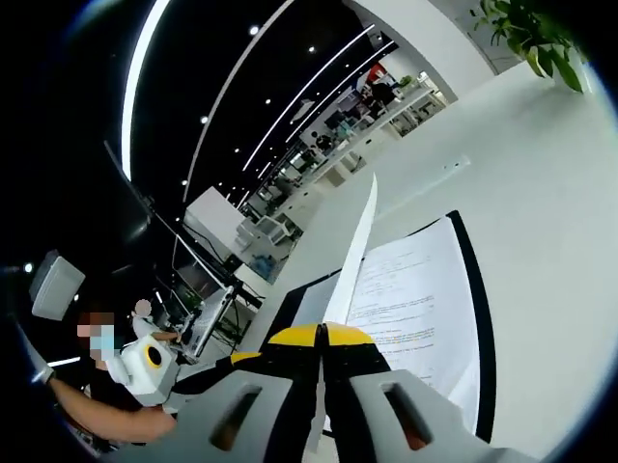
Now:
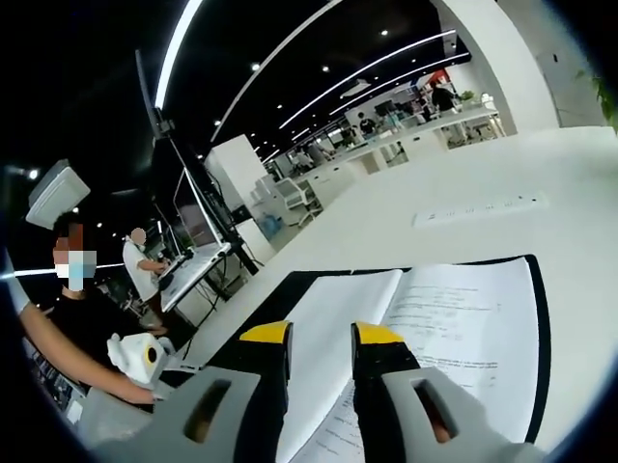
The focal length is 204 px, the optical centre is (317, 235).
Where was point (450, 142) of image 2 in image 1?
[403, 130]
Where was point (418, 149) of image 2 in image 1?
[372, 150]
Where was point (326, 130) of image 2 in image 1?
[287, 158]
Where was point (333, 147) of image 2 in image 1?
[298, 172]
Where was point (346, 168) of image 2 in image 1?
[314, 190]
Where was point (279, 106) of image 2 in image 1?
[236, 150]
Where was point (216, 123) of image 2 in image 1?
[184, 183]
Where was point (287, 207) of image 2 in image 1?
[273, 244]
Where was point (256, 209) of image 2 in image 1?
[245, 254]
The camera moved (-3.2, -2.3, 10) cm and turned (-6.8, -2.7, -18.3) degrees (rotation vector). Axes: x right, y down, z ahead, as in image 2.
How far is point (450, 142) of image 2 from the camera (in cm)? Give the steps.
In image 1: (403, 130)
Lens distortion: too large to triangulate
Depth by eye ≈ 309.5 cm
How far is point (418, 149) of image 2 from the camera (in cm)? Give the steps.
In image 1: (372, 150)
Lens distortion: too large to triangulate
Depth by eye ≈ 187.2 cm
